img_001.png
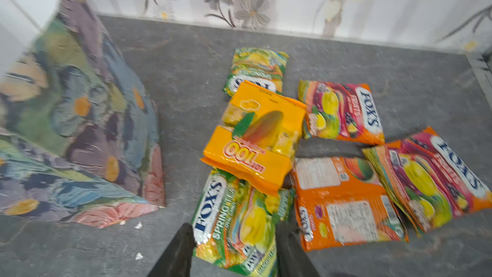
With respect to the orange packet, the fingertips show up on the left side of the frame.
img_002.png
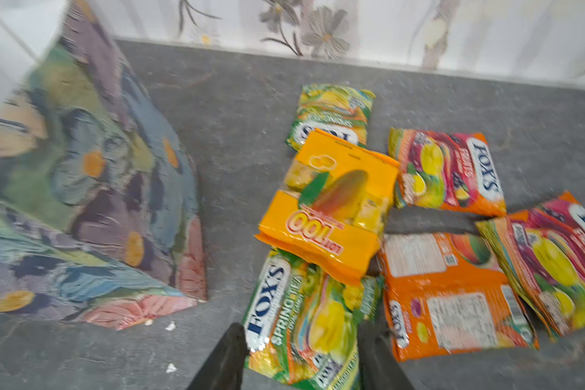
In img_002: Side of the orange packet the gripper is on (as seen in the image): left
